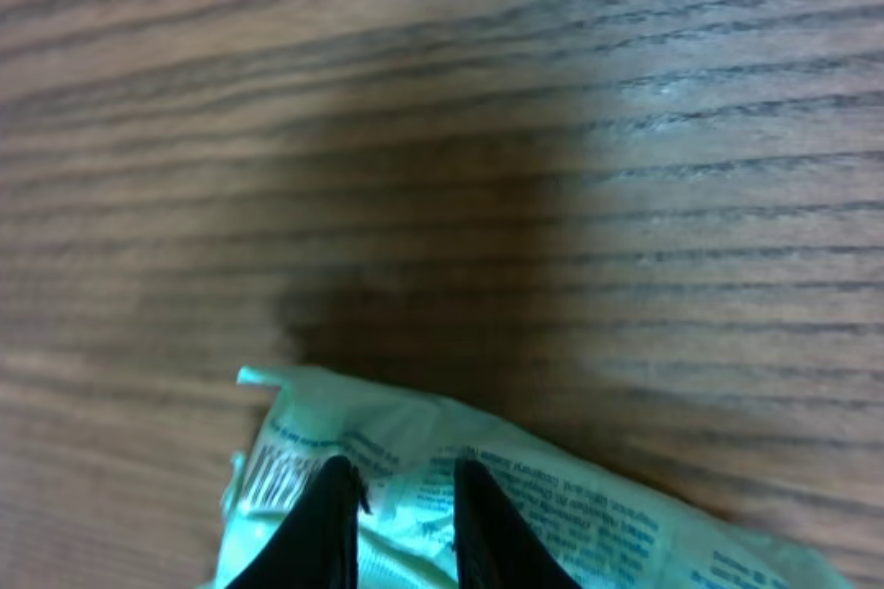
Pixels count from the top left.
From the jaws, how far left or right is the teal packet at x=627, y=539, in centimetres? 3.8 right
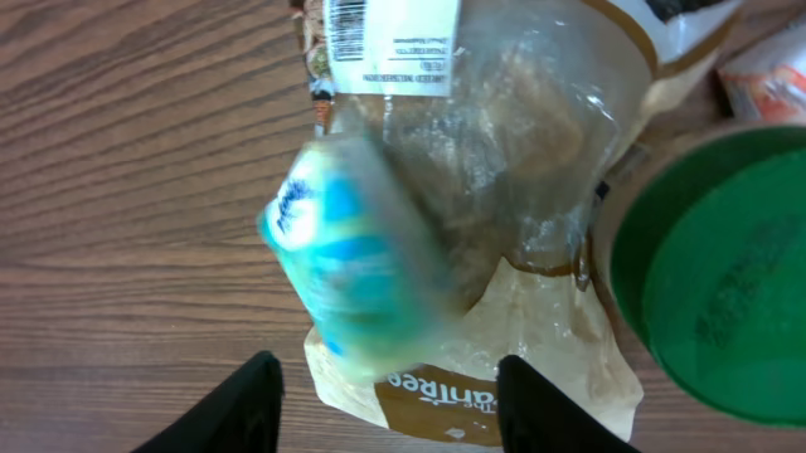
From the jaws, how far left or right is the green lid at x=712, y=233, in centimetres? 6.6 right
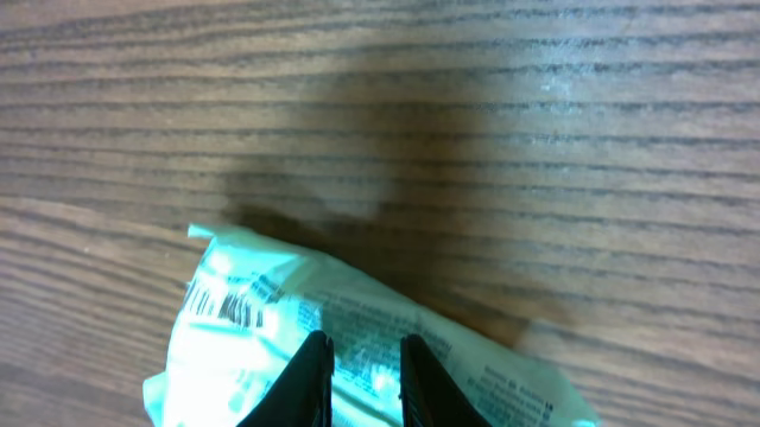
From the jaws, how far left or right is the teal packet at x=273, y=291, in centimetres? 2.7 left
